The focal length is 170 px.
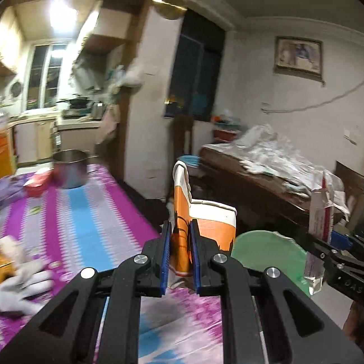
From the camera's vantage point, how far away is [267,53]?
1453mm

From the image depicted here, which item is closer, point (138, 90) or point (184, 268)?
point (184, 268)

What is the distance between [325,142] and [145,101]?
69.50 inches

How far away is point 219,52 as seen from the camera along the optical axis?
1.737m

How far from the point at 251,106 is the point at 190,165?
115.0 centimetres

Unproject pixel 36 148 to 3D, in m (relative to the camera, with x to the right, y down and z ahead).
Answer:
(-2.350, -0.555, 1.991)

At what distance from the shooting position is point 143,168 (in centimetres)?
163.5

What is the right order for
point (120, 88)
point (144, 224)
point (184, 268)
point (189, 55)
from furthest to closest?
point (189, 55) > point (120, 88) > point (144, 224) > point (184, 268)

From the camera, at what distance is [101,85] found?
174.2 cm

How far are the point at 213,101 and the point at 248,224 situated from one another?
1.596 meters

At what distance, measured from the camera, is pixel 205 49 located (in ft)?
5.194

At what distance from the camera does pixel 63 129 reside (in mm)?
1195

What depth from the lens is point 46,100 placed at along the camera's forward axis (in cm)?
221.1

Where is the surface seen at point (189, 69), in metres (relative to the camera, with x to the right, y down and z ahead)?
(0.079, -1.217, 1.558)

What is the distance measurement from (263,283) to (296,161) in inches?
49.47

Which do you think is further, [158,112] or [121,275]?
[158,112]

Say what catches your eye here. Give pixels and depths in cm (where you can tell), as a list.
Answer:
- purple bag (3, 190)
- bin (269, 252): 42.3 cm
- steel pot (70, 168): 43.3 cm

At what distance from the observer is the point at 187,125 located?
170.8cm
